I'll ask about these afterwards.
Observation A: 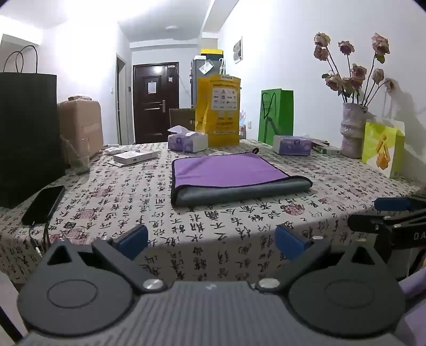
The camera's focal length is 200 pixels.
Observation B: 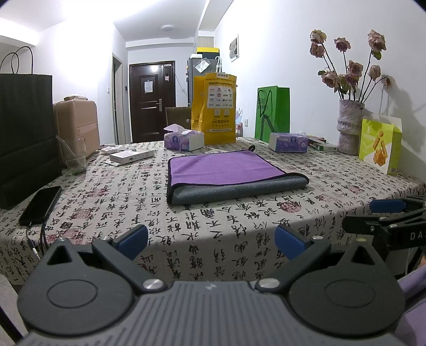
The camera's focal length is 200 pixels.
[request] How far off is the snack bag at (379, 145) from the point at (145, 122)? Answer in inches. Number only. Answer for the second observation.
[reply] 185.0
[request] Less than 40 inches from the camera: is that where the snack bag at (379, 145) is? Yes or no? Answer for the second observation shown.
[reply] yes
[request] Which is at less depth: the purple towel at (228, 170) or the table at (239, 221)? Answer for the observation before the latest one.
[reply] table
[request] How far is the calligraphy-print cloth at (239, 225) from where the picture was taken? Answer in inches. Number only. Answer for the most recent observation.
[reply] 10.9
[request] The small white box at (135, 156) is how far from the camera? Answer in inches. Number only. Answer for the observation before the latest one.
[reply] 23.5
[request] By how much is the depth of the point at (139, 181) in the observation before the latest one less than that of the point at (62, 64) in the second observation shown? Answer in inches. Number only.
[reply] 55.1
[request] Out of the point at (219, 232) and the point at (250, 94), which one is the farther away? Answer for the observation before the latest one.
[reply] point at (250, 94)
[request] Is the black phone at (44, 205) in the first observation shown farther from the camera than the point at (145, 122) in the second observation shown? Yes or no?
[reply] no
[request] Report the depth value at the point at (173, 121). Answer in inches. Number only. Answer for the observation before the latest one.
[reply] 56.8
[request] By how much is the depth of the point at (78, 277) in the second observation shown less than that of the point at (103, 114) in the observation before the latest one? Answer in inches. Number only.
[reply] 100.7
